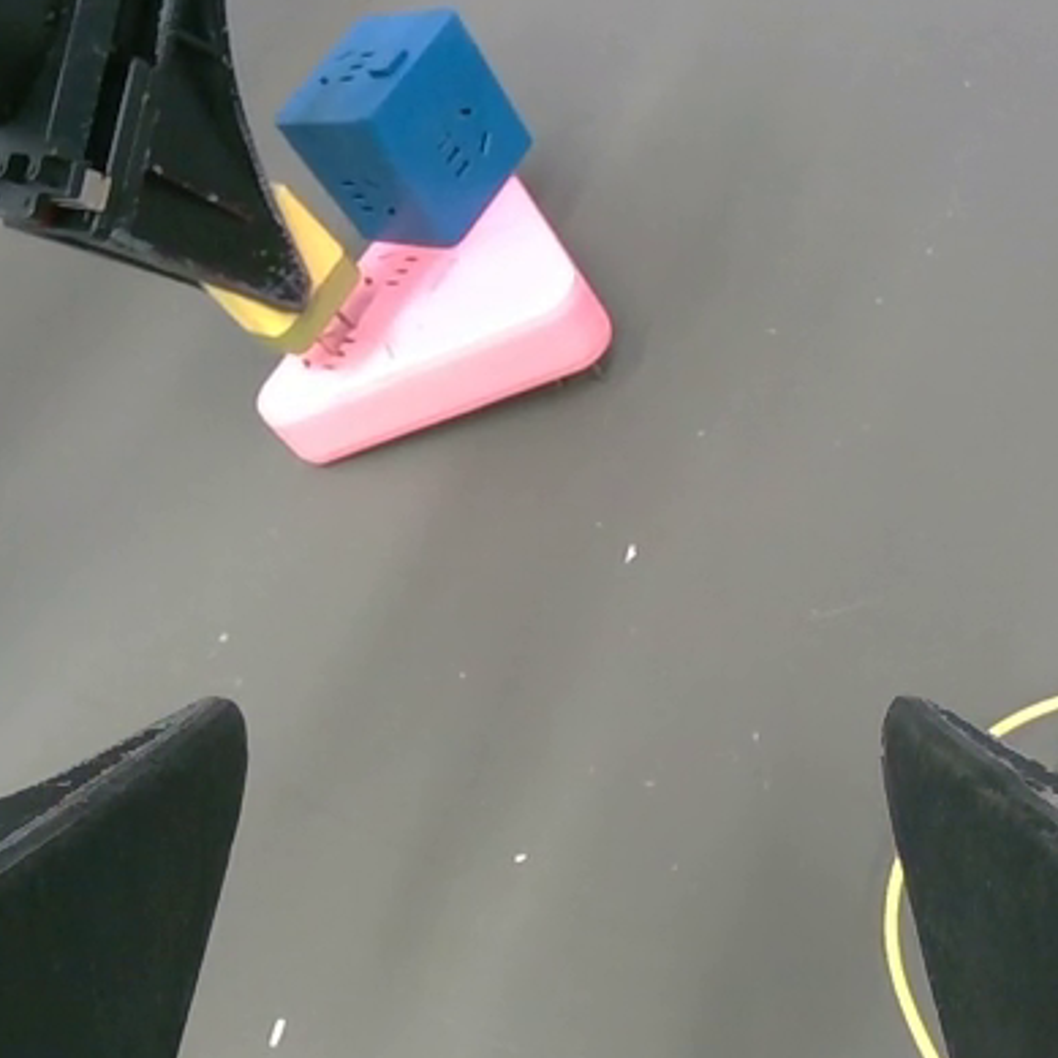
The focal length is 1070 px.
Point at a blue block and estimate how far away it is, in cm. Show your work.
Pixel: (406, 129)
Edge pixels: (342, 41), (480, 213)
Span in pixels = √((480 − 342)² + (213 − 41)²) = 221 px
Actual span ≈ 8.4 cm
Depth = focal length × actual span / span in pixels = 1070 × 8.4 / 221 = 40.7 cm
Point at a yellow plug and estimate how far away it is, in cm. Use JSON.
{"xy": [333, 273], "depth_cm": 37.3}
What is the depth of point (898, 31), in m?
0.45
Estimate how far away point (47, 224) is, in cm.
29.8
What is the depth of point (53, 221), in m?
0.30
